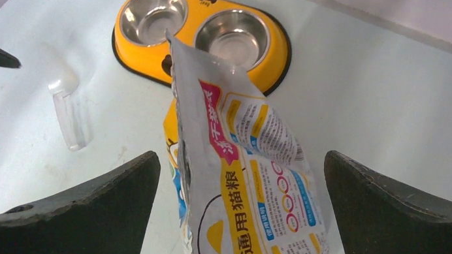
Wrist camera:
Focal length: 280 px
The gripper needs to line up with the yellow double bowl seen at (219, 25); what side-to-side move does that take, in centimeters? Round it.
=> Estimate: 4 centimeters left.
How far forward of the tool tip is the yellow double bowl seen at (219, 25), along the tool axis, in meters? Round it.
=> Looks like 0.40 meters.
